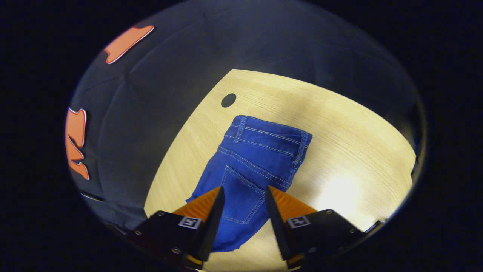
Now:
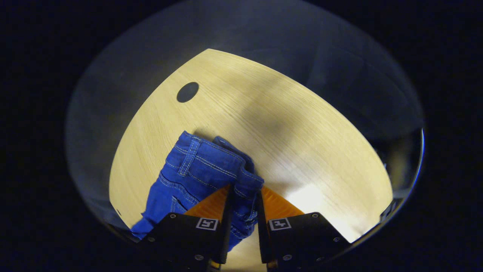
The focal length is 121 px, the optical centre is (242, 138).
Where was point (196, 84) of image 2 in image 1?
[233, 94]
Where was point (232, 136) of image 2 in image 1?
[265, 118]
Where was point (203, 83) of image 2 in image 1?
[238, 93]
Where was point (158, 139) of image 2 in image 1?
[211, 133]
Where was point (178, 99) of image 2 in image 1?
[222, 106]
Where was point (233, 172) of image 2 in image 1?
[270, 135]
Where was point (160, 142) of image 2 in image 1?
[213, 135]
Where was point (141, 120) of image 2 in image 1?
[190, 125]
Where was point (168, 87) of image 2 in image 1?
[211, 100]
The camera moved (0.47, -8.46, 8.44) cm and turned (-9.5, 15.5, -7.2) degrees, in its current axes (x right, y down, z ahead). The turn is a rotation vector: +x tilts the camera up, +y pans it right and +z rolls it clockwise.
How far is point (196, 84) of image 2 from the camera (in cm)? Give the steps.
Same point in image 1: (233, 94)
Lens distortion: too large to triangulate
Depth ≈ 21.2 cm
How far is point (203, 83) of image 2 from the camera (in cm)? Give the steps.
Same point in image 1: (238, 93)
Lens distortion: too large to triangulate
Depth ≈ 20.7 cm
